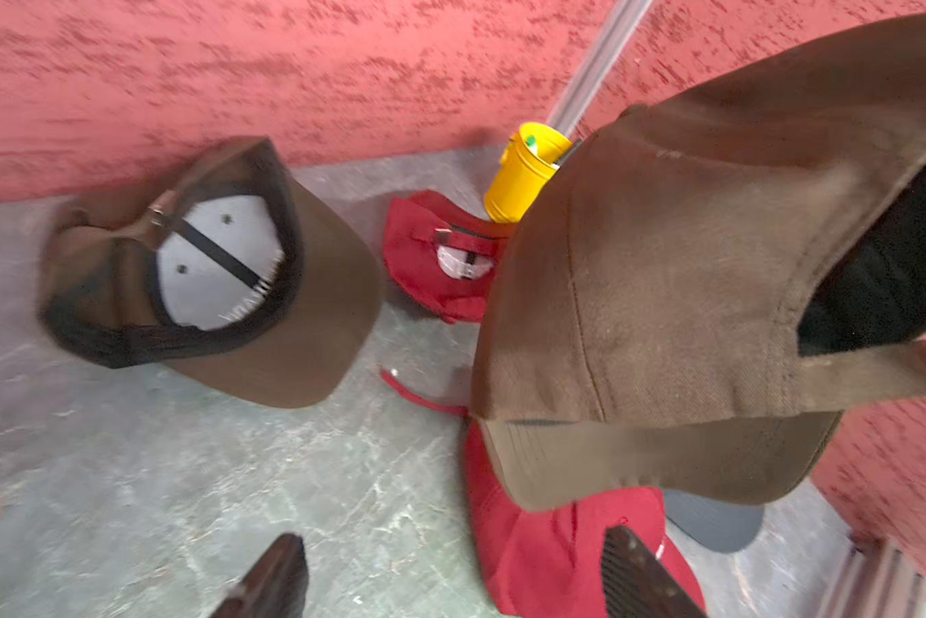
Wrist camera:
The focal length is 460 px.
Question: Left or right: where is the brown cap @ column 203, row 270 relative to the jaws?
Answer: left

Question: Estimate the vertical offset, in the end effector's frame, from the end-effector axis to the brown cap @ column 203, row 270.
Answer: 3.6 inches down

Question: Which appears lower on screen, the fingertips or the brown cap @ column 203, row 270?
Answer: the fingertips

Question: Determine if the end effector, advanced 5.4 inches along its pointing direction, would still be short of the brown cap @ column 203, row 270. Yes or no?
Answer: yes

